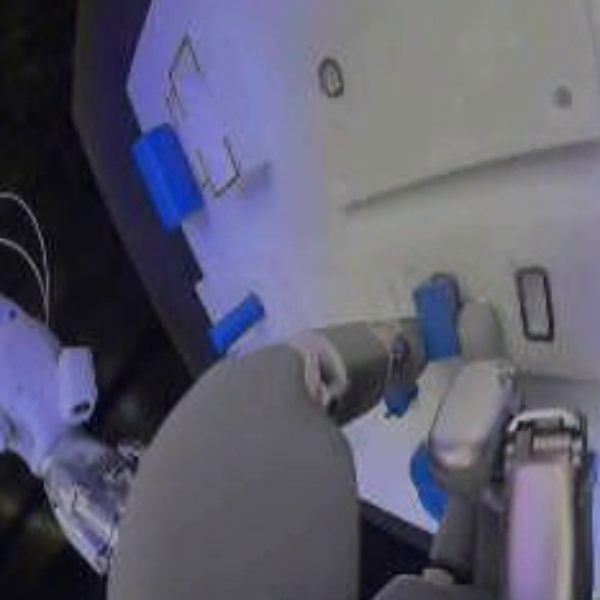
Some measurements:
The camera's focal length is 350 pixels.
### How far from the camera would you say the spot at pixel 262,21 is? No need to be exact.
15 centimeters

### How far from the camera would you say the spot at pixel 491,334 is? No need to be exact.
11 centimeters

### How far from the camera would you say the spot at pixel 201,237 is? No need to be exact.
30 centimeters

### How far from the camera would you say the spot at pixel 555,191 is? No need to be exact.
9 centimeters

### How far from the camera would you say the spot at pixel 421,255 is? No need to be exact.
14 centimeters

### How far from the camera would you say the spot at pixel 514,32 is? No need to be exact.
8 centimeters

